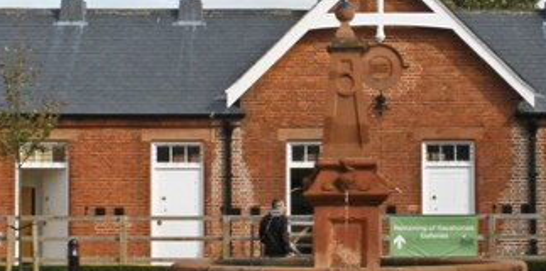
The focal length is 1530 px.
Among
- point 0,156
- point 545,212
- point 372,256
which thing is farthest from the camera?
point 545,212

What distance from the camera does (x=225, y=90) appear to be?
3291cm

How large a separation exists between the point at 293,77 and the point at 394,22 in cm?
247

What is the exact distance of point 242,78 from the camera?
32.2 meters

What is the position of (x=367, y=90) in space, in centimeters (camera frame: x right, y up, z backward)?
(198, 93, -3185)

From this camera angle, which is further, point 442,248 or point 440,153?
point 440,153

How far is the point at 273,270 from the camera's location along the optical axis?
56.3ft

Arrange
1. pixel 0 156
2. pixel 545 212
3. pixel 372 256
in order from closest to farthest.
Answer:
pixel 372 256 → pixel 0 156 → pixel 545 212

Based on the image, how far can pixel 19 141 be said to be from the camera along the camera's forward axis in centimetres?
2535

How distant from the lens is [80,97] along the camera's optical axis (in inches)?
1309

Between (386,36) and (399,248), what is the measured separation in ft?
25.1

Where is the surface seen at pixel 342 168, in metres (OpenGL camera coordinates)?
(0.82, -0.39, -18.17)

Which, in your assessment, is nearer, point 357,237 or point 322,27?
point 357,237

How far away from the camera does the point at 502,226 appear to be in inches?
1268

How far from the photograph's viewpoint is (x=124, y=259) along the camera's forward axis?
100 feet

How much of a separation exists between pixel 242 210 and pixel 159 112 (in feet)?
8.98

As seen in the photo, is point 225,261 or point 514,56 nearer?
point 225,261

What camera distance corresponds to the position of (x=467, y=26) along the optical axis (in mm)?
32259

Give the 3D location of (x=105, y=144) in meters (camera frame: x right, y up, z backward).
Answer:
(-3.55, -0.19, -32.87)

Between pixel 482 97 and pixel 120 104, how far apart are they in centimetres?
775

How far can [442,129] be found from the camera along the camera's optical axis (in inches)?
1278

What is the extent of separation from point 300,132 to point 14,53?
665 centimetres

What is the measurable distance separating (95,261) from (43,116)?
20.7ft
